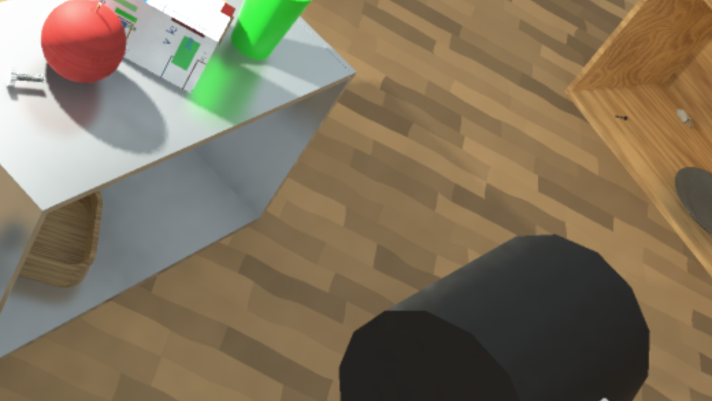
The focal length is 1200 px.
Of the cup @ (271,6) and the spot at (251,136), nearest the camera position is the cup @ (271,6).
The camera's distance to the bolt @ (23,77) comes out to 1.09m.
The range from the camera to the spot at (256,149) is 1.49m.
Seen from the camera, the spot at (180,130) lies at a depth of 1.17m.
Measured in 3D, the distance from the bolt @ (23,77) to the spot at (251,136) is 0.44m.
